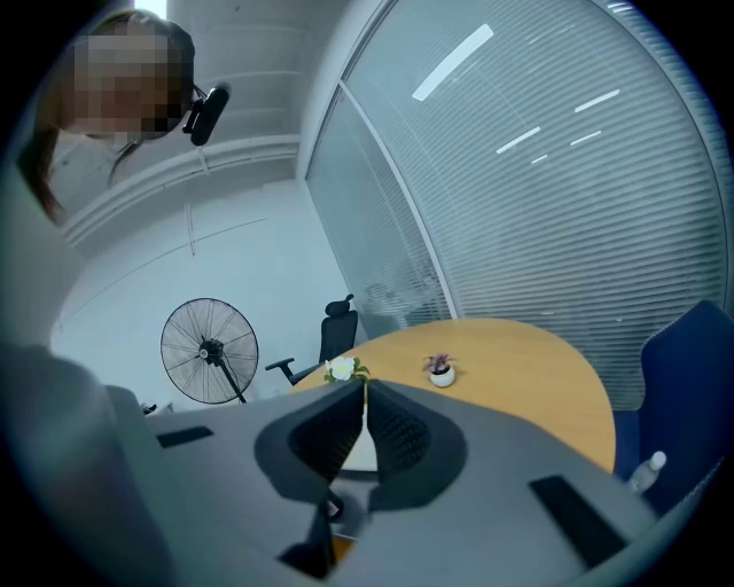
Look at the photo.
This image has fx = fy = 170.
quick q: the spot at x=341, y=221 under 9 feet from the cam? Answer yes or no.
yes
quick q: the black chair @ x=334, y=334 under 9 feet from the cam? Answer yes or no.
yes
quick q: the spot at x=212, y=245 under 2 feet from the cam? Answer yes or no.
no
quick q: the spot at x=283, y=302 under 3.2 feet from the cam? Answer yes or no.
no
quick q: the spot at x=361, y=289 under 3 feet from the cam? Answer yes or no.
no
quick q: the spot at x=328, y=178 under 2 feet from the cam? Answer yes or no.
no
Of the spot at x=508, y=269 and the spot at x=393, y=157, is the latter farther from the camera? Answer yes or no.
yes
